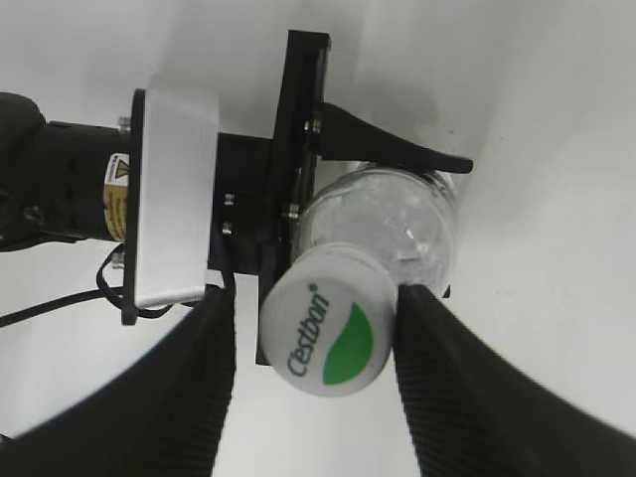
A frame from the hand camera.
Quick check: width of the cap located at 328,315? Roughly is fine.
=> 0.03 meters
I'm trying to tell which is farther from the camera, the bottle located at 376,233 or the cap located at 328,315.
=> The bottle
